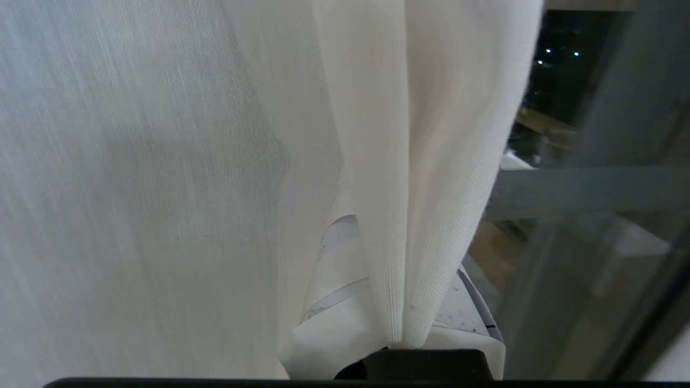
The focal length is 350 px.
Estimate how far the surface at (240, 195) lies from the surface at (9, 360) in the physical scene. Give it in cm. Number only.
Answer:
32.8
At what distance from the camera does the surface at (134, 361) appear, in cm? Number only.
Answer:
44.3
I'm wondering how far the surface at (197, 218) is from the surface at (136, 155). Give it in cm. Number only.
Answer:
8.6
Less than 40 cm between the lens and the surface at (288, 40)?
Answer:
Yes.
What is the distance between the camera and the surface at (136, 155), in cm? Number only.
Answer:
32.4
Could you estimate how far the surface at (197, 218) is from the camera, in cm? Number only.
Answer:
37.1
How far would I have to move to get from the surface at (134, 361) to the surface at (205, 157) in a straight line, in cm? Number only.
Answer:
29.9
Depth of the surface at (240, 195) from the viewer, in cm? Number only.
Answer:
37.1
